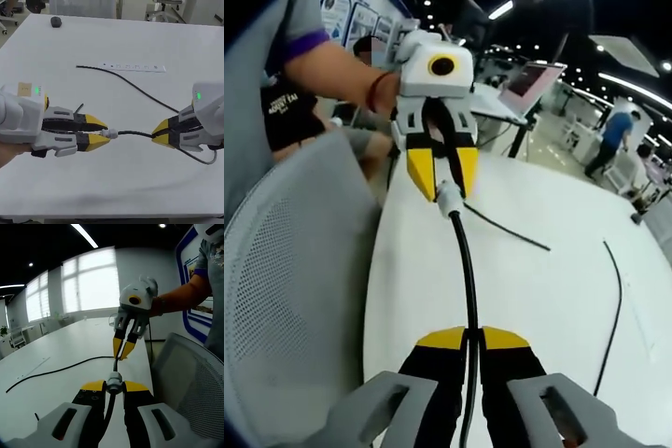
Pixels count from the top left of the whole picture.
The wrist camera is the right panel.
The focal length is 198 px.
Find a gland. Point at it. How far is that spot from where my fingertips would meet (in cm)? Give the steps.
Where the fingertips would meet: pixel (472, 323), depth ≈ 12.5 cm
Gland: pixel (449, 196), depth ≈ 15.3 cm
Ahead = object depth − fingertip depth = 15.3 − 12.5 = 2.8 cm
Right of the fingertips ≈ -1.8 cm
Down from the fingertips ≈ -9.1 cm
Total distance = √(ahead² + right² + down²) = √(2.8² + (-1.8)² + (-9.1)²) = 9.7 cm
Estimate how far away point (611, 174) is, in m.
2.283
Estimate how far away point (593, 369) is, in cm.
23.3
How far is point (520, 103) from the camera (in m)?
0.552
